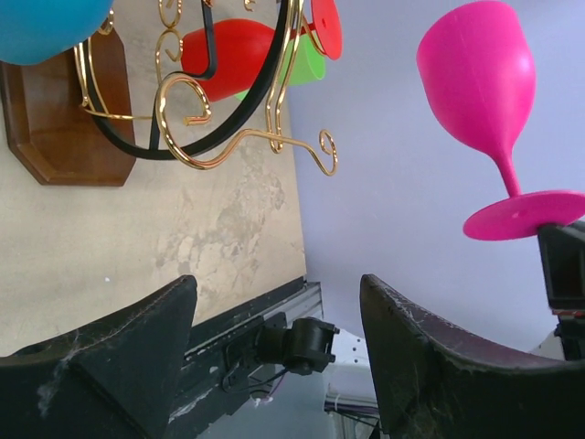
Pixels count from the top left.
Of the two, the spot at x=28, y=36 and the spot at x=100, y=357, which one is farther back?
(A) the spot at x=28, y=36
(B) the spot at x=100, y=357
A

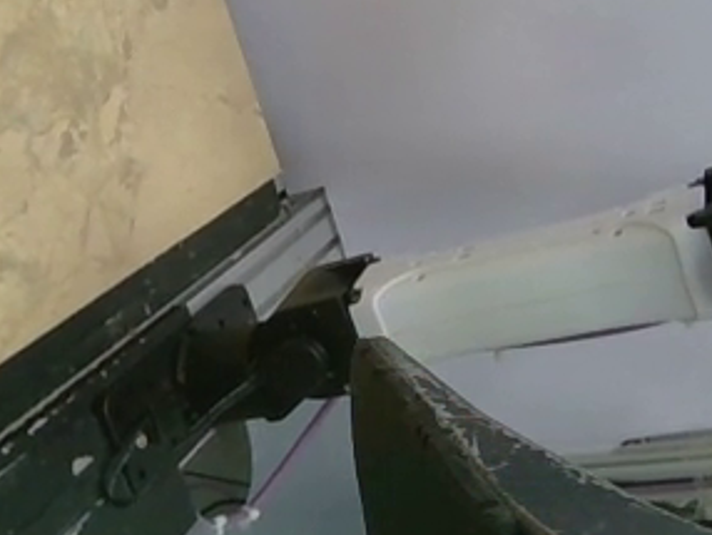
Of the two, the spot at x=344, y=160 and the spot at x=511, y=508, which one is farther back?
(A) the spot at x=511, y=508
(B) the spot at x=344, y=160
B

